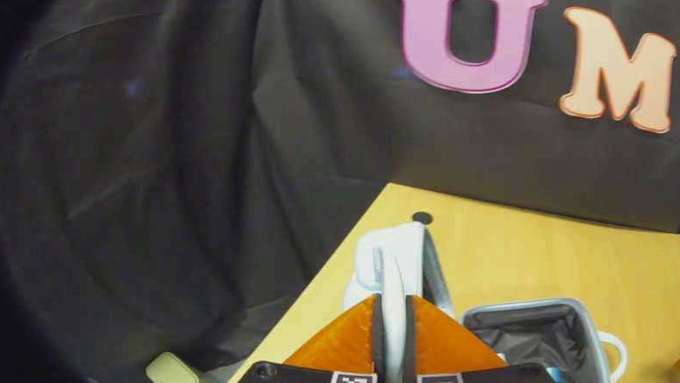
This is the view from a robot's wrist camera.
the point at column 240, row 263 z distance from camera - 34.1 inches
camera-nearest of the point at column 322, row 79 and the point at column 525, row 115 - the point at column 525, row 115
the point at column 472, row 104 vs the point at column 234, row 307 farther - the point at column 234, row 307
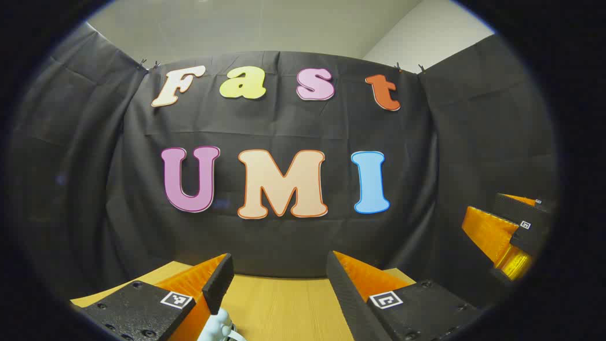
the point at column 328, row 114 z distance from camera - 31.1 inches
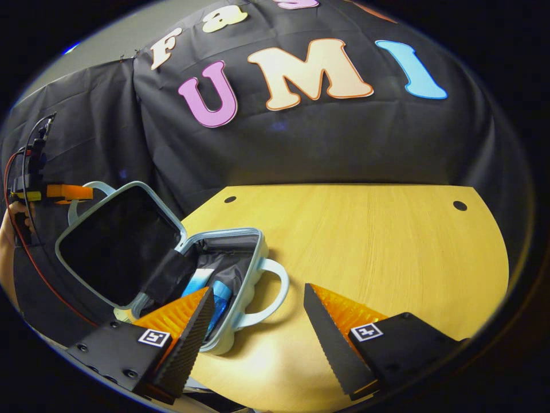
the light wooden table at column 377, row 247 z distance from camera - 14.6 inches
